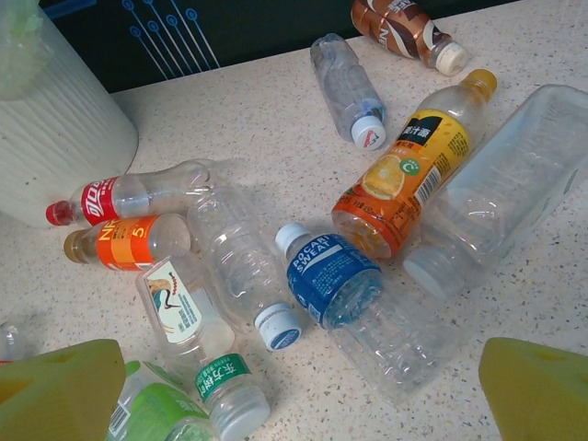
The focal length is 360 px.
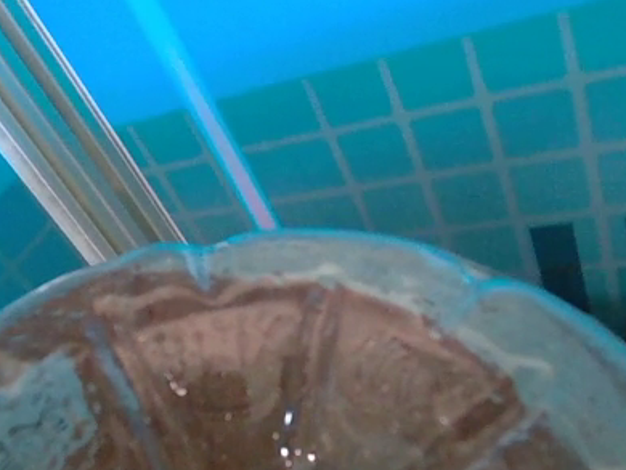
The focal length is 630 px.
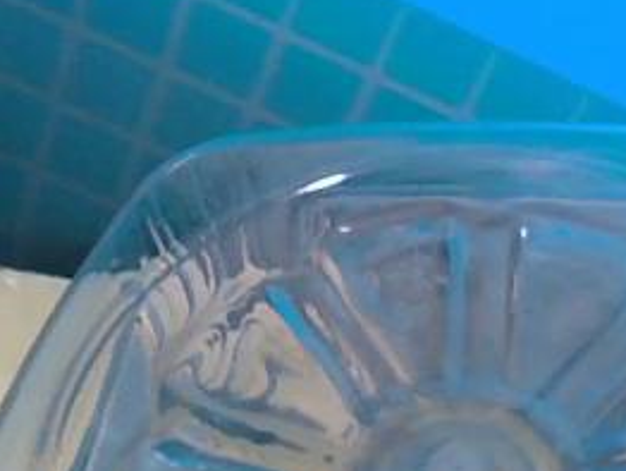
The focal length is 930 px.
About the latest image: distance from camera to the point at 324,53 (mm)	353
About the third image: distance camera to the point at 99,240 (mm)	416
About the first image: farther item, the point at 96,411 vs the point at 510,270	point at 510,270
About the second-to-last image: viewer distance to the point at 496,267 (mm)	335
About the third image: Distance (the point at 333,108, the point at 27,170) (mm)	139
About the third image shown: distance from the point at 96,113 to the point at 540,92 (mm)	179
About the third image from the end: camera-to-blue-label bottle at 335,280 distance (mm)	251
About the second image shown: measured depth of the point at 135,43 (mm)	300
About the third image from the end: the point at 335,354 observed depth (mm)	285
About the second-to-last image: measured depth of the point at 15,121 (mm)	311
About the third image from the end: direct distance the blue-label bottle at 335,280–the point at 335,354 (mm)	74
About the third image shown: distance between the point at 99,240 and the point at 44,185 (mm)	33
